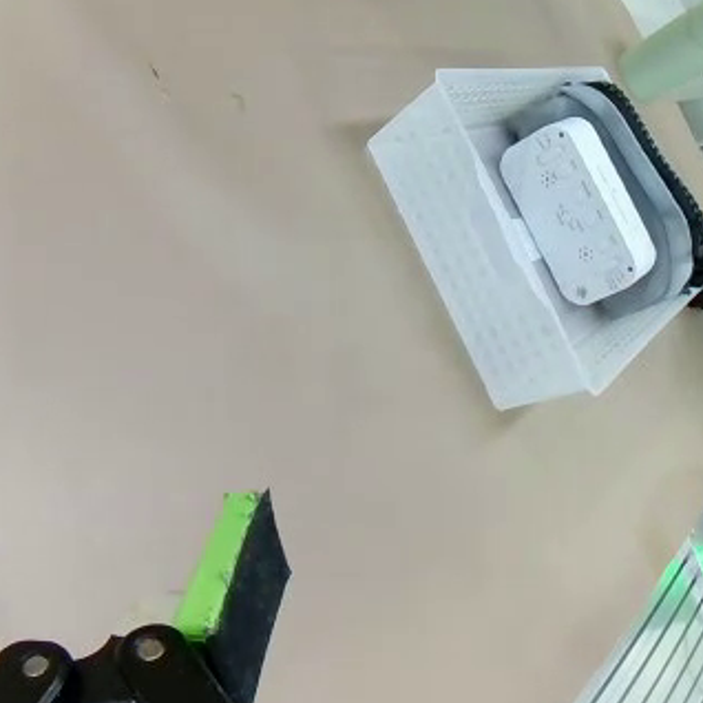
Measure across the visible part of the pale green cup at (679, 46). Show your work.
Real span ≈ 8.2 cm
Opposite edges: (664, 24), (701, 79)
Span in pixels = √((701 − 664)² + (79 − 24)²) = 66 px
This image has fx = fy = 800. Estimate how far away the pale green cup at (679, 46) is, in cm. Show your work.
Distance = focal length × real span ÷ span in pixels = 800 × 8.2 ÷ 66 = 99.4 cm
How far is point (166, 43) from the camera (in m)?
0.413
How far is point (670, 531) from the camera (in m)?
0.606
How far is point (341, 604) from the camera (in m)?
0.352
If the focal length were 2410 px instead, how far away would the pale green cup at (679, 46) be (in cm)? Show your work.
Distance = focal length × real span ÷ span in pixels = 2410 × 8.2 ÷ 66 = 299.4 cm
